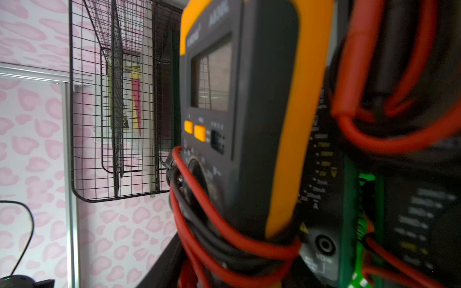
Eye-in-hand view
from the fingertips, is the black multimeter under 4.9 cm away
1. Yes
2. No
2. No
